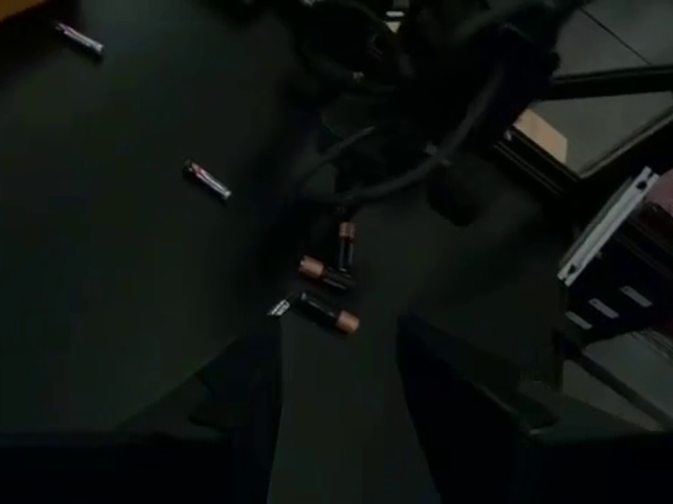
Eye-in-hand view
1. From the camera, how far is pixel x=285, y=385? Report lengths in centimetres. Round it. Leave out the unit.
32
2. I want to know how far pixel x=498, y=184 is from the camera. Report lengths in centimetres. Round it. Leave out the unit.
58
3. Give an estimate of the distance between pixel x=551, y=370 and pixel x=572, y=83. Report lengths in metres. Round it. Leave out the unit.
0.30
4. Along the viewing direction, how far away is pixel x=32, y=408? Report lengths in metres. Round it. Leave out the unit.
0.24
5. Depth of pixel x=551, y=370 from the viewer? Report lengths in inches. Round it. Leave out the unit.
18
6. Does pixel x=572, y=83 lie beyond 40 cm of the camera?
yes
